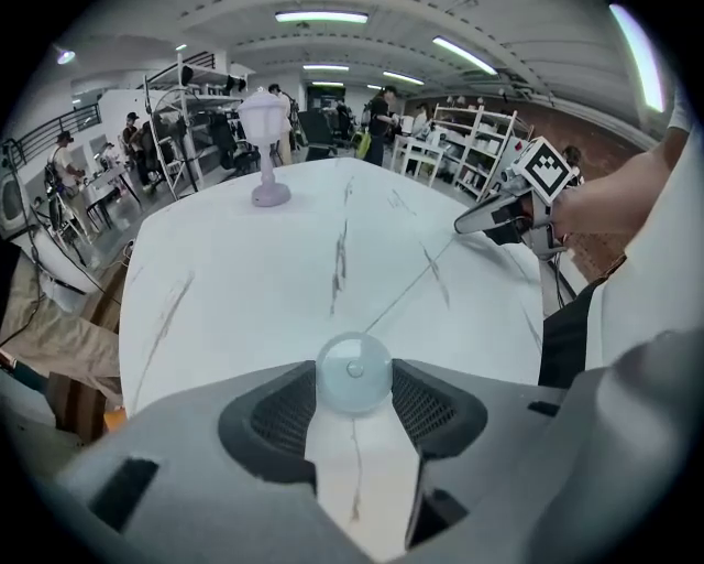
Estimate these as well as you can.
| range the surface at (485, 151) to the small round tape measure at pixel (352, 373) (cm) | 457 |
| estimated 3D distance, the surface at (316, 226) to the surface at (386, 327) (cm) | 18 |
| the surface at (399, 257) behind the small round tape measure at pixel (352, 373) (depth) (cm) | 11 |
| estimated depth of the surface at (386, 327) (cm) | 15 |
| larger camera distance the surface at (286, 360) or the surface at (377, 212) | surface at (377, 212) |
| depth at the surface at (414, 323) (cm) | 15 |
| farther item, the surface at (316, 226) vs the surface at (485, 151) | surface at (485, 151) |
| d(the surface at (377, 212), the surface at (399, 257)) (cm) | 12 |
